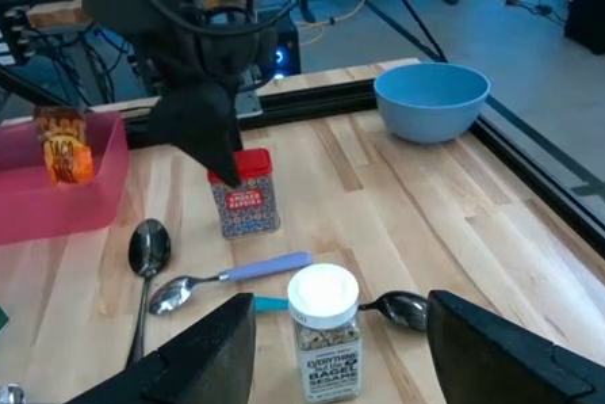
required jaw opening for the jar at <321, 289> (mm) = 41
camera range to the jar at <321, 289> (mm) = 277
